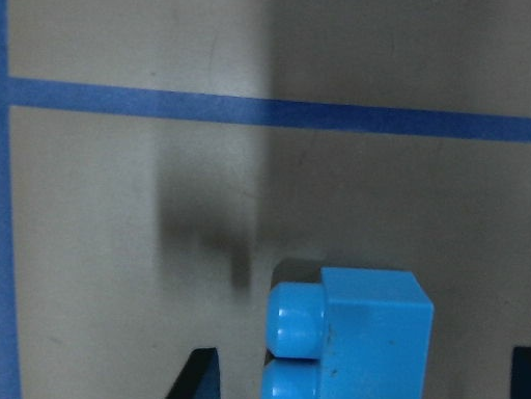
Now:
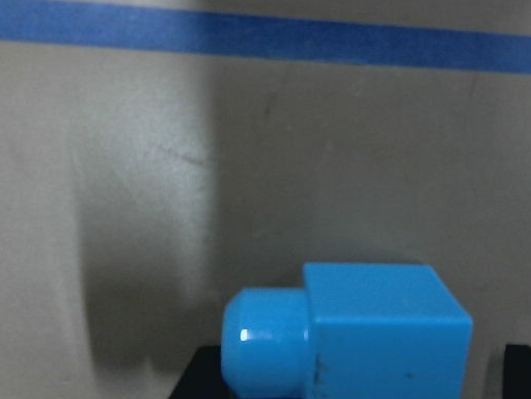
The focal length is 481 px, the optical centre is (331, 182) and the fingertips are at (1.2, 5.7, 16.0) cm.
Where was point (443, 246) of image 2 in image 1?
[421, 258]
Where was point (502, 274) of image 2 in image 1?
[465, 280]
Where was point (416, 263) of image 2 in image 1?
[401, 270]
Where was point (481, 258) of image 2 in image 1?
[449, 268]
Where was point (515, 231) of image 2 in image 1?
[474, 248]
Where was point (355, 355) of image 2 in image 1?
[354, 326]
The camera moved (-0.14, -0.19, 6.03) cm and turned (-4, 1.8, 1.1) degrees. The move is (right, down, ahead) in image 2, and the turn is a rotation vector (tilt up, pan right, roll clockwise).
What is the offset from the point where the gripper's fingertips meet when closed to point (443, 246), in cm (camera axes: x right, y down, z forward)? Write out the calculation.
Same point in image 1: (421, 258)
Lens distortion: small
Without the rotation = (421, 258) rotated by (4, -1.8, -1.1) degrees = (406, 222)
Disparity in x = 406 - 443 = -37 px
Pixels from centre = 406 - 331 = 75 px
Depth = (focal length * move right - pixels from centre * move ahead) / disparity = (481 * (-0.14) - 75 * 6.03) / (-37) = (-67.34 - 452.25) / (-37) = -519.59 / (-37) = 14.0 cm
Right of the camera = (x - centre x) * depth / focal length = (443 - 331) * 14.0 / 481 = 3.3 cm
Down from the camera = (y - centre y) * depth / focal length = (246 - 182) * 14.0 / 481 = 1.9 cm
Offset = (right, down, depth) - fingertips = (3.3, 1.9, 14.0) - (1.2, 5.7, 16.0) = (2.1, -3.8, -2.0) cm
Between the fingers? no
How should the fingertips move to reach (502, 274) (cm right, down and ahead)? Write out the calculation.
Same point in image 1: (465, 280)
Lens distortion: small
Without the rotation = (465, 280) rotated by (4, -1.8, -1.1) degrees = (449, 242)
Disparity in x = 449 - 502 = -53 px
Pixels from centre = 449 - 331 = 118 px
Depth = (focal length * move right - pixels from centre * move ahead) / disparity = (481 * (-0.14) - 118 * 6.03) / (-53) = (-67.34 - 711.54) / (-53) = -778.88 / (-53) = 14.7 cm
Right of the camera = (x - centre x) * depth / focal length = (502 - 331) * 14.7 / 481 = 5.2 cm
Down from the camera = (y - centre y) * depth / focal length = (274 - 182) * 14.7 / 481 = 2.8 cm
Offset = (right, down, depth) - fingertips = (5.2, 2.8, 14.7) - (1.2, 5.7, 16.0) = (4.0, -2.9, -1.3) cm
Between the fingers? no
